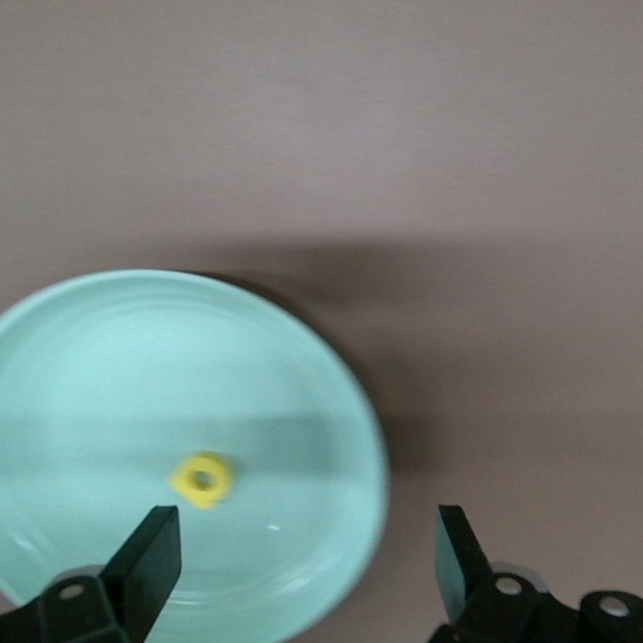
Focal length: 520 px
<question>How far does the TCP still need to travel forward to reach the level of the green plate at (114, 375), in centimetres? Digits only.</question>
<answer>7.9</answer>
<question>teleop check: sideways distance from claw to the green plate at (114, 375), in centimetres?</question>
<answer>9.5 left</answer>
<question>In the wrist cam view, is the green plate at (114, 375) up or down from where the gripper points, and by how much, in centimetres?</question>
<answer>3.3 up</answer>
